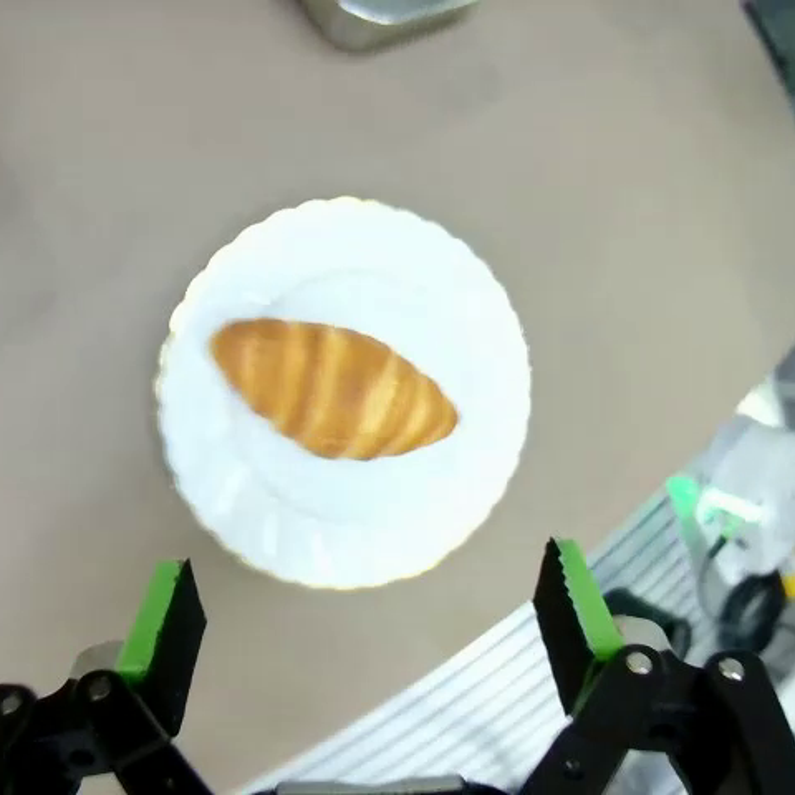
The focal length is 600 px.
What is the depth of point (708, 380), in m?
0.433
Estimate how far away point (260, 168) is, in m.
0.328
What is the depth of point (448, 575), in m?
0.381
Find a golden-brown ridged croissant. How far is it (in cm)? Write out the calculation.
Location: (333, 390)
Edges: (226, 324), (424, 445)
Apparent size = √((424 − 226)² + (445 − 324)²) = 232 px
Physical size ≈ 12.8 cm
Distance = focal length × physical size ÷ apparent size = 600 × 12.8 ÷ 232 = 33.1 cm
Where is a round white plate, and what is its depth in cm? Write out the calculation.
Location: (454, 481)
Edges: (285, 582), (399, 210)
Apparent size = √((399 − 285)² + (582 − 210)²) = 389 px
Physical size ≈ 22.4 cm
Distance = focal length × physical size ÷ apparent size = 600 × 22.4 ÷ 389 = 34.6 cm
